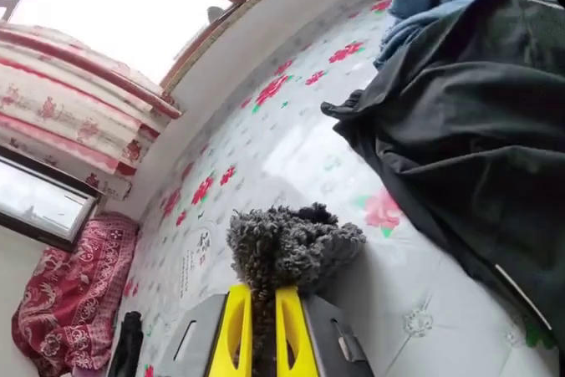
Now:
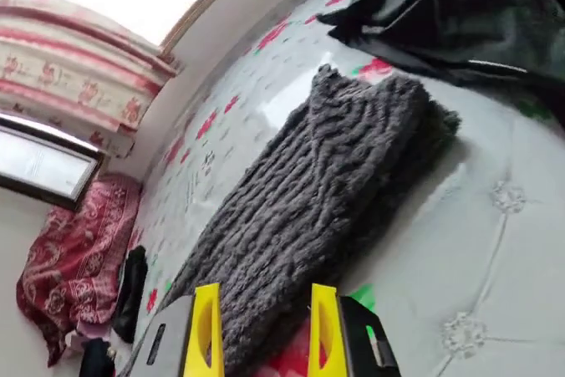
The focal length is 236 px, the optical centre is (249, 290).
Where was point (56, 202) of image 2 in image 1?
[52, 243]
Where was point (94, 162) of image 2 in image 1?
[91, 200]
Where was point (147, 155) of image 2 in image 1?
[145, 197]
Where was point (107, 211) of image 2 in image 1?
[103, 253]
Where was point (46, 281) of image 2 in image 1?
[42, 325]
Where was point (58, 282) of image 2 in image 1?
[53, 327]
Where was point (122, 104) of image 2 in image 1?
[122, 144]
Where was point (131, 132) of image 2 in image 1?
[129, 175]
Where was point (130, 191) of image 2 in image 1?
[127, 232]
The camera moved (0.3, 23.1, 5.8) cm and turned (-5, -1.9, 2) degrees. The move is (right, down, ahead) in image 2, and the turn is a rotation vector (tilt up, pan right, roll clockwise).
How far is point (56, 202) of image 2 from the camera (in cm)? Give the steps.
Same point in image 1: (52, 243)
Lens distortion: too large to triangulate
Estimated depth: about 138.7 cm
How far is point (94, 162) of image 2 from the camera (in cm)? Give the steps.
Same point in image 1: (91, 200)
Lens distortion: too large to triangulate
Estimated depth: about 167.0 cm
